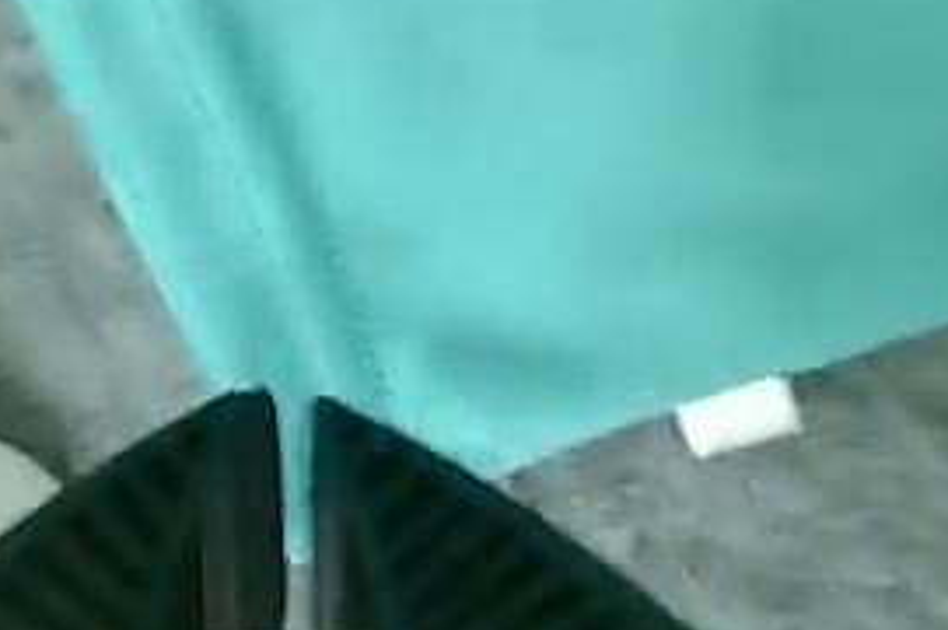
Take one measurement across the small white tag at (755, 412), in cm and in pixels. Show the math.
Physical span ≈ 1.4 cm
Endpoints: (684, 434), (795, 401)
Span in pixels = √((795 − 684)² + (434 − 401)²) = 116 px
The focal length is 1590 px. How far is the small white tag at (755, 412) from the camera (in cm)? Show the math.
Depth = focal length × physical span / span in pixels = 1590 × 1.4 / 116 = 19.2 cm
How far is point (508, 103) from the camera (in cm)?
17.4
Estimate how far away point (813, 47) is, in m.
0.170
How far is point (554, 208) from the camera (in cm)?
17.9
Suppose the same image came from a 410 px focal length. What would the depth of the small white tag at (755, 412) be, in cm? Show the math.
Depth = focal length × physical span / span in pixels = 410 × 1.4 / 116 = 4.9 cm
